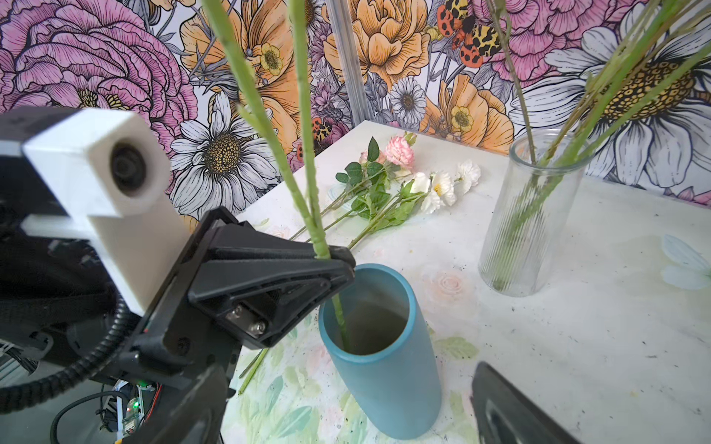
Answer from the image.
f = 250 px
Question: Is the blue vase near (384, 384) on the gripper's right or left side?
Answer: right

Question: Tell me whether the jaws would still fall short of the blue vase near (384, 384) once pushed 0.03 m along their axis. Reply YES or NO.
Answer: YES.

